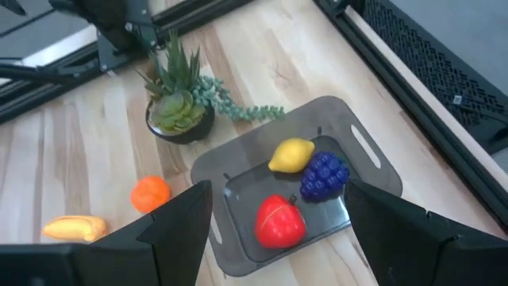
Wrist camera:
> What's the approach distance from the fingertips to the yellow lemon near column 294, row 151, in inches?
About 7.9 in, forward only.
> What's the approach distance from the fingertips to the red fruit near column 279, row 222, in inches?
About 5.4 in, forward only.
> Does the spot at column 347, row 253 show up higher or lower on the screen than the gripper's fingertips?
The spot at column 347, row 253 is lower in the photo.
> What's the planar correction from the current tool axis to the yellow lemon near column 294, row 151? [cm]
Go 3.8 cm right and 6.5 cm down.
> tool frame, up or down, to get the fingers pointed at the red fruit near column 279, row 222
The gripper should go down.
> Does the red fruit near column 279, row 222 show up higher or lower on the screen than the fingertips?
In the photo, the red fruit near column 279, row 222 appears lower than the fingertips.
